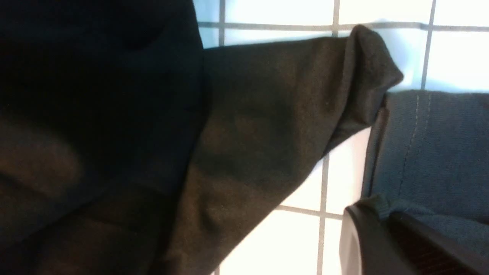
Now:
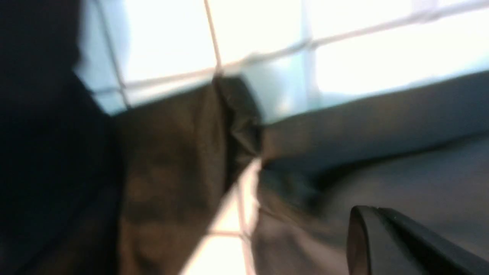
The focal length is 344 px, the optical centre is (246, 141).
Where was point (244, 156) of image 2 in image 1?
[353, 123]
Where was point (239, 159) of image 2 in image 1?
[345, 125]
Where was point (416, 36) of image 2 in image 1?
out of view
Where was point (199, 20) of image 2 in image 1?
out of view
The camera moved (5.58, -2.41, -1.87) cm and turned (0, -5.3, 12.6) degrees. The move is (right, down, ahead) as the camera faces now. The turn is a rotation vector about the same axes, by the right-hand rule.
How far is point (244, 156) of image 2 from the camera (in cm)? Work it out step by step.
Match in image 1: (353, 123)
Lens distortion: small
Corrected for the turn = (353, 123) rotated by (0, 5.3, -12.6) degrees = (382, 95)
Parallax in x = 382 - 244 = 138 px
Pixels from centre = 382 - 246 = 136 px
Depth = (focal length * move right - pixels from centre * move ahead) / parallax = (344 * 5.58 - 136 * (-1.87)) / 138 = (1919.52 - (-254.32)) / 138 = 2173.84 / 138 = 15.8 cm
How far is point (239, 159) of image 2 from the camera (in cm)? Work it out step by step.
Match in image 1: (345, 125)
Lens distortion: small
Corrected for the turn = (345, 125) rotated by (0, 5.3, -12.6) degrees = (374, 99)
Parallax in x = 374 - 239 = 135 px
Pixels from centre = 374 - 246 = 128 px
Depth = (focal length * move right - pixels from centre * move ahead) / parallax = (344 * 5.58 - 128 * (-1.87)) / 135 = (1919.52 - (-239.36)) / 135 = 2158.88 / 135 = 16.0 cm
